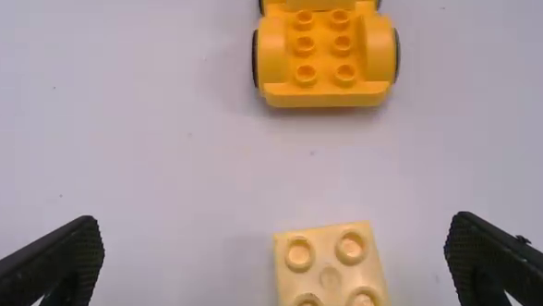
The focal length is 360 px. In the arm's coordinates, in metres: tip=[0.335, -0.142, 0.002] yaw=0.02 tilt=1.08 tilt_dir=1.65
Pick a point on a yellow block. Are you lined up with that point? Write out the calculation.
Yellow block: pixel (331, 281)
Where the gripper would land, going straight down: (282, 251)
Offset right in the picture: about 0.014 m
Offset up in the picture: about -0.008 m
Picture right, in the arm's axes = (cos(yaw), sin(yaw)) = (cos(0.02), sin(0.02)) = (1.000, 0.020)
Picture up, in the arm's axes = (-sin(yaw), cos(yaw)) = (-0.020, 1.000)
Move = offset right * picture right + offset up * picture up = 0.014 * (1.000, 0.020) + (-0.008) * (-0.020, 1.000) = (0.014, -0.008) m
New position = tip + move = (0.335, -0.142) + (0.014, -0.008) = (0.349, -0.150) m
Distance to move = sqrt(0.014^2 + (-0.008)^2) = 0.016 m
Lined up (within 0.02 m)? 0.016 < 0.02, so yes
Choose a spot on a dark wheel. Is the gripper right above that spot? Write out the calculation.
Dark wheel: pixel (260, 4)
Where the gripper would land, going straight down: (282, 251)
Offset right in the picture: about -0.010 m
Offset up in the picture: about 0.122 m
Picture right, in the arm's axes = (cos(yaw), sin(yaw)) = (cos(0.02), sin(0.02)) = (1.000, 0.020)
Picture up, in the arm's axes = (-sin(yaw), cos(yaw)) = (-0.020, 1.000)
Move = offset right * picture right + offset up * picture up = -0.010 * (1.000, 0.020) + 0.122 * (-0.020, 1.000) = (-0.012, 0.122) m
New position = tip + move = (0.335, -0.142) + (-0.012, 0.122) = (0.323, -0.020) m
Distance to move = sqrt((-0.012)^2 + 0.122^2) = 0.123 m
Lined up (within 0.02 m)? 0.123 >= 0.02, so no
